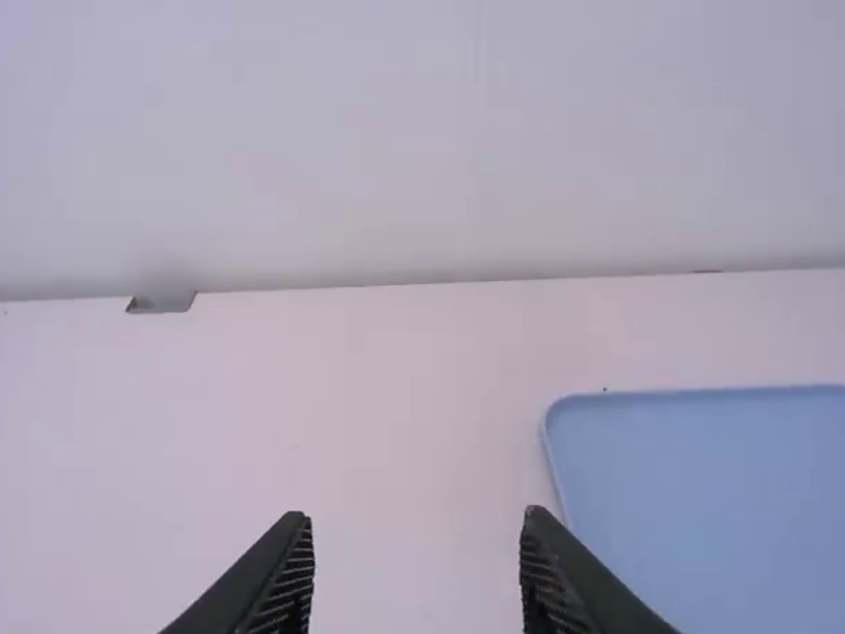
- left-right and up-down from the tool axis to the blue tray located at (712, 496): right by 19.9 centimeters / down by 18.1 centimeters
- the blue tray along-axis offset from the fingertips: 21.2 centimeters
